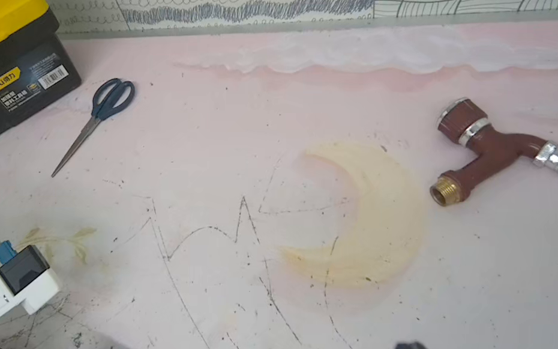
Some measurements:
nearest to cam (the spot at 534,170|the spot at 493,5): The spot at 534,170
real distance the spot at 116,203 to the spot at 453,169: 362 mm
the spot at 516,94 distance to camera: 471 mm
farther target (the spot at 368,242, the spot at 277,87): The spot at 277,87
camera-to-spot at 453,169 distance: 433 mm
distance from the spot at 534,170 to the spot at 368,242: 162 mm
